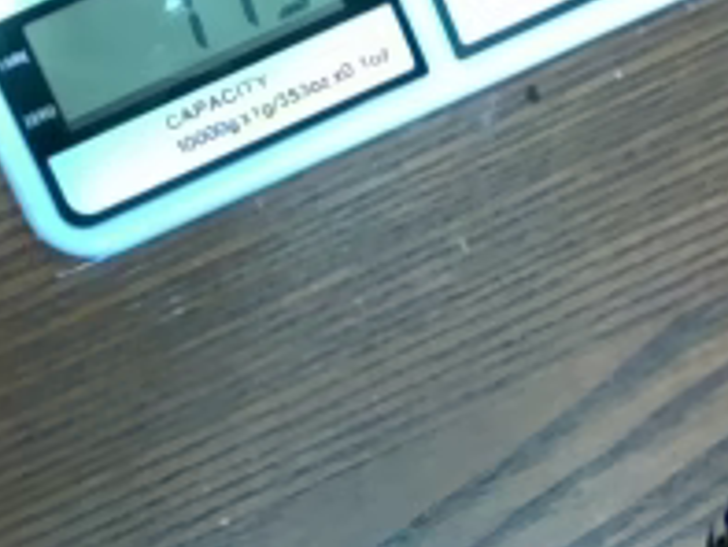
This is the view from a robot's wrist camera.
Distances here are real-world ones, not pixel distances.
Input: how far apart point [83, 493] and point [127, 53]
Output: 3.3 in
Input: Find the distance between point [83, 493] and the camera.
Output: 8.9 in
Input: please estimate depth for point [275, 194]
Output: 8.8 in
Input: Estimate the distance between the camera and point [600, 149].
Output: 9.2 in
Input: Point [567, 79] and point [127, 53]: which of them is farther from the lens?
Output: point [567, 79]
